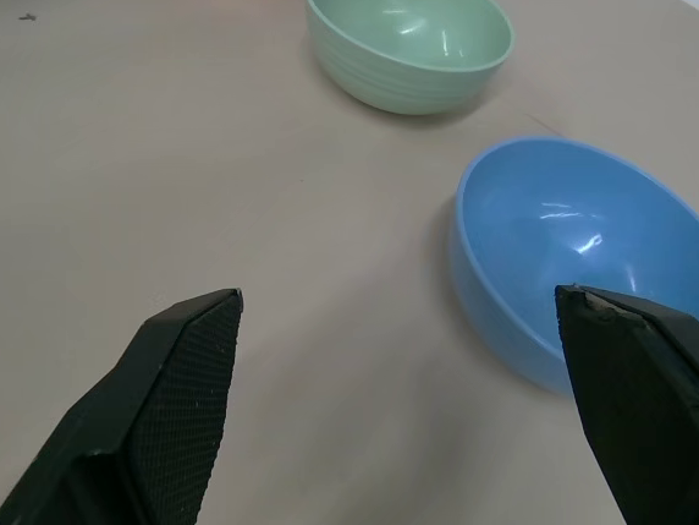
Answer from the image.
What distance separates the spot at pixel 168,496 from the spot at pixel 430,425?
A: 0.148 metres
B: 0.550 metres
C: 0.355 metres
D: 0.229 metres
A
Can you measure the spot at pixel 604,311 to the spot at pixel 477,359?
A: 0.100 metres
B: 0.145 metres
B
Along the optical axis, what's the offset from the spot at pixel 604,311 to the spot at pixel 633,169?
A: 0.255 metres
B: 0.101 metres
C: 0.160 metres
C
